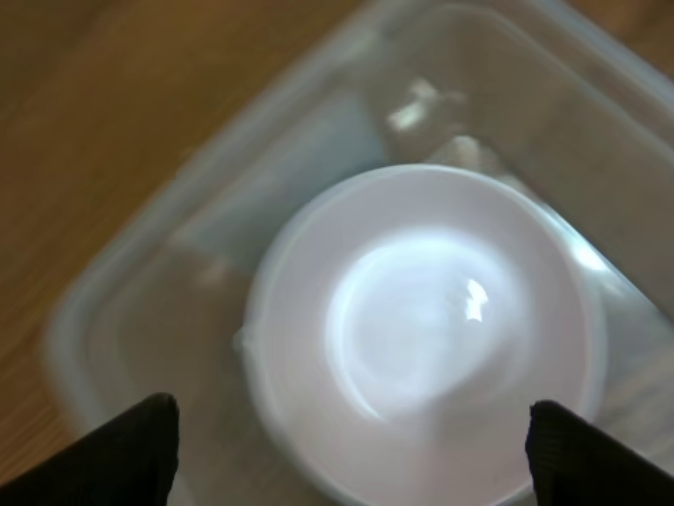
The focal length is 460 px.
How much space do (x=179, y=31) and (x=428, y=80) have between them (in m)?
0.17

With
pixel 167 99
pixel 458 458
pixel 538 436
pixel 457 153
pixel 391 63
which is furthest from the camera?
pixel 167 99

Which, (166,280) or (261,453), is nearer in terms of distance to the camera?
(261,453)

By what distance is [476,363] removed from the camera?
18.1 centimetres

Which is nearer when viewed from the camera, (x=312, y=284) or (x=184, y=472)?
(x=312, y=284)

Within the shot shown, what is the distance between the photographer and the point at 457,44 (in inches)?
9.07

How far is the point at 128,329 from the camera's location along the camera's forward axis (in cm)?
26.3

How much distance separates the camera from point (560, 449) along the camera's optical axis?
78 mm

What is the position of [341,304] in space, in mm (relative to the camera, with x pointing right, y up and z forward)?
(2, -23, 201)

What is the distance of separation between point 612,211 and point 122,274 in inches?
10.22

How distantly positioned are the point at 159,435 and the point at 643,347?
185 mm

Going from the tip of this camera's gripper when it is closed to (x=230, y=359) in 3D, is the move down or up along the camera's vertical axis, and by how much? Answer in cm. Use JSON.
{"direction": "down", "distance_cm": 2.1}

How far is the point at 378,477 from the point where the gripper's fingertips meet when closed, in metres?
0.07

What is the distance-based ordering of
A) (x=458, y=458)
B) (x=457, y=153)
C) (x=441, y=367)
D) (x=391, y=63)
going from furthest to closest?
(x=391, y=63), (x=457, y=153), (x=441, y=367), (x=458, y=458)

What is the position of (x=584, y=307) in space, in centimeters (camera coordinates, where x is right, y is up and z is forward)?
(7.8, -1.7, 14.0)

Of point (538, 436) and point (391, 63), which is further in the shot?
point (391, 63)

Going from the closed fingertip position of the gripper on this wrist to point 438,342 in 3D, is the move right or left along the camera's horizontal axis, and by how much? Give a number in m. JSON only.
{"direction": "right", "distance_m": 0.039}

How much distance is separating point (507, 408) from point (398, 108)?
0.498ft

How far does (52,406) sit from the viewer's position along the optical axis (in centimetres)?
27.0

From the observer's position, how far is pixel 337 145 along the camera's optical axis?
24.1cm

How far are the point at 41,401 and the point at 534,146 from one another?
12.04 inches

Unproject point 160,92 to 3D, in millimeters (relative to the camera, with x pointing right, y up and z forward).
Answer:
(-109, 100, 287)

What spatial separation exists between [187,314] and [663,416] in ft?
0.75

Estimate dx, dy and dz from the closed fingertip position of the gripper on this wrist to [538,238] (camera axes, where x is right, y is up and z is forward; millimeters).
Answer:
(64, 39, 54)

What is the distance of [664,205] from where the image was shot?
18.8cm

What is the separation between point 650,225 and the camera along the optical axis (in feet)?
0.62

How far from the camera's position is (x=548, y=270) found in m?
0.15
